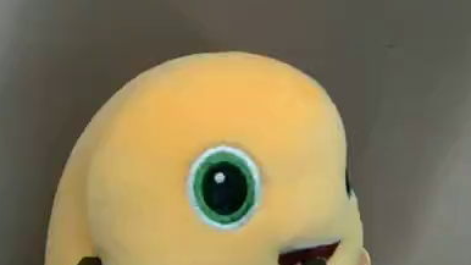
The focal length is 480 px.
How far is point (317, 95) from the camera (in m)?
0.146
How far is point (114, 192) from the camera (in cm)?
13.8
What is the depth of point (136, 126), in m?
0.140
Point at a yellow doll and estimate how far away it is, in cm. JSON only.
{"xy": [205, 183], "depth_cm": 13.6}
